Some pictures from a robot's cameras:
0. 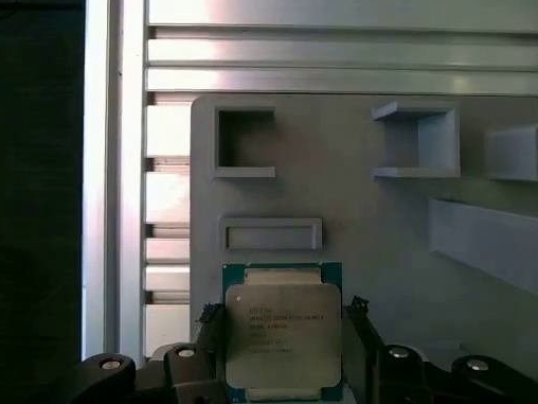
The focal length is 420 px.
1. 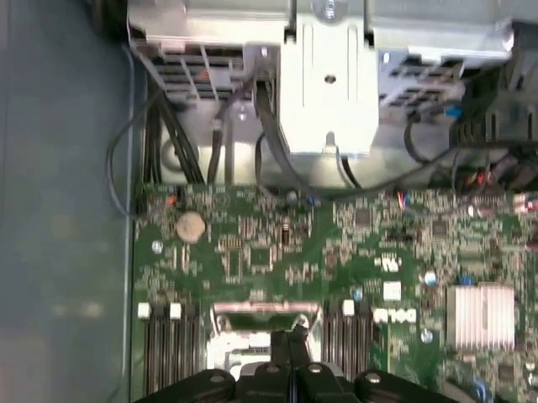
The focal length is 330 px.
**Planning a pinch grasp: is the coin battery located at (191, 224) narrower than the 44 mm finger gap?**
Yes

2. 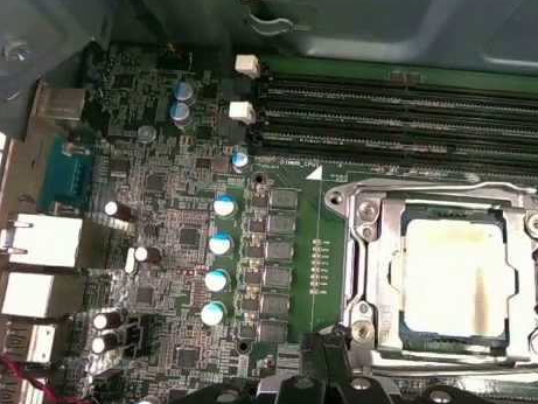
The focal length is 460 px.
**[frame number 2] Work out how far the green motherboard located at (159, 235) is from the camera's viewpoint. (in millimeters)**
188 mm

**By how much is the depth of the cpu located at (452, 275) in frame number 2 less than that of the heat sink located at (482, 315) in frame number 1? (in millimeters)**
56 mm

